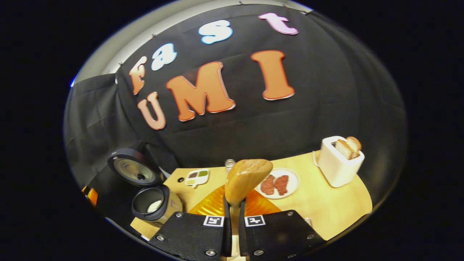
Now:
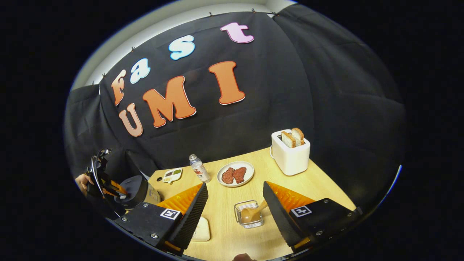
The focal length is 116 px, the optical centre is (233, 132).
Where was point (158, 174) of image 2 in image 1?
[180, 173]
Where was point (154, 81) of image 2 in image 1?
[182, 67]
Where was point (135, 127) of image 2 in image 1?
[156, 119]
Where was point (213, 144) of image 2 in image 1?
[250, 145]
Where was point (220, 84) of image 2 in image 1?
[265, 75]
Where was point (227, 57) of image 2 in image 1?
[272, 46]
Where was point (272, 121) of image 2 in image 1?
[318, 125]
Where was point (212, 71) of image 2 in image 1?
[255, 59]
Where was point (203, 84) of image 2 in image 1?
[244, 73]
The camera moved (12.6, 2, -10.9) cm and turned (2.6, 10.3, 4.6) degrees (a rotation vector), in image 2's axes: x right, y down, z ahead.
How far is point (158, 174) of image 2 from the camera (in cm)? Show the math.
Match in image 1: (180, 173)
Lens distortion: too large to triangulate
Depth ≈ 78.7 cm
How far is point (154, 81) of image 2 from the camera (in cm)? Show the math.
Match in image 1: (182, 67)
Lens distortion: too large to triangulate
Depth ≈ 60.2 cm
